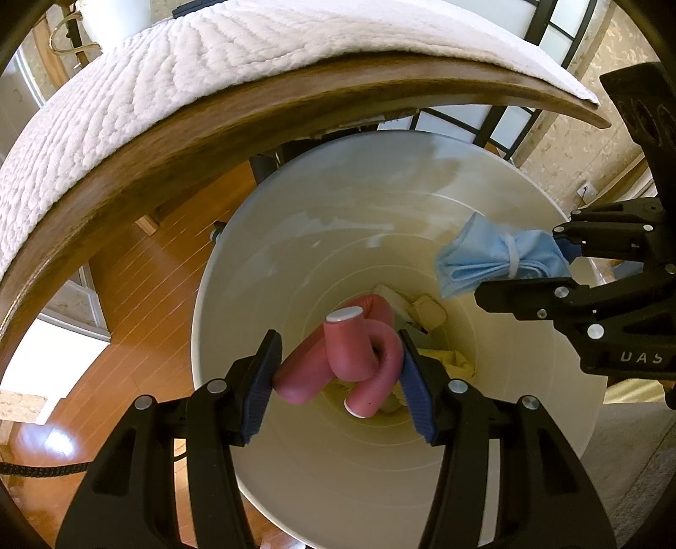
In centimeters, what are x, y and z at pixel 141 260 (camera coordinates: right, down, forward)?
(-82.2, -6.6, 87.9)

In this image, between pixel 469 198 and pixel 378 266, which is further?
pixel 378 266

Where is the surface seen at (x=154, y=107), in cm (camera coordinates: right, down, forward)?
(-5.5, -5.1, 5.1)

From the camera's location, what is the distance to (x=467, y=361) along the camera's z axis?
0.266m

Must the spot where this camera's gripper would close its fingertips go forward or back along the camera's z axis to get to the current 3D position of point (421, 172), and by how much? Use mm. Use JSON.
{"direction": "forward", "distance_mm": 54}

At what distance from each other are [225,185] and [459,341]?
3.551ft

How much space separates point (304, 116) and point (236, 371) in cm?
8.6

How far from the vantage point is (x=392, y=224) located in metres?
0.237

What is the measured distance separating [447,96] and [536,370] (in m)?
0.234

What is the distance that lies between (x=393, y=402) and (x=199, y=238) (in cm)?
92.8

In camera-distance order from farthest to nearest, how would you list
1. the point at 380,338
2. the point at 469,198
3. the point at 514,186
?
the point at 469,198 > the point at 514,186 > the point at 380,338

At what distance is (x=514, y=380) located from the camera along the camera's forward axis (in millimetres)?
197

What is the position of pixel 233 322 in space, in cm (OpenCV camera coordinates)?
(-5.3, 2.4, 12.6)

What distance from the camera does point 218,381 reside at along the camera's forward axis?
0.076 meters

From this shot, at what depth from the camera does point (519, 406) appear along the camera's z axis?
0.060 m

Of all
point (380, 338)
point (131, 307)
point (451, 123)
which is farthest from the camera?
point (131, 307)

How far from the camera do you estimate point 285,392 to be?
0.302 ft

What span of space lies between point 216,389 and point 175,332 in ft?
3.028

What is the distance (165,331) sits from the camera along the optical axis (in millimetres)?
797

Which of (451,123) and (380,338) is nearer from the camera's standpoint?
(380,338)

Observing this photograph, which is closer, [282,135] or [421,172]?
[282,135]

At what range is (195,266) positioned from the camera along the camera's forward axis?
88.4 centimetres

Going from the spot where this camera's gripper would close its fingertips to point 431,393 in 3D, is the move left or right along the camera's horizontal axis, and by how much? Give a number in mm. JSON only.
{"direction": "right", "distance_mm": 30}

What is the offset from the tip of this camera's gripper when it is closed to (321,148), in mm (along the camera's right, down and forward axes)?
(-9, -112, 12)

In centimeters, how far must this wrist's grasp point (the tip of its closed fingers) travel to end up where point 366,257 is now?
15.2

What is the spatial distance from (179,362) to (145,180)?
93.9 cm

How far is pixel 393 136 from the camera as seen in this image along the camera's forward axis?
6.09 inches
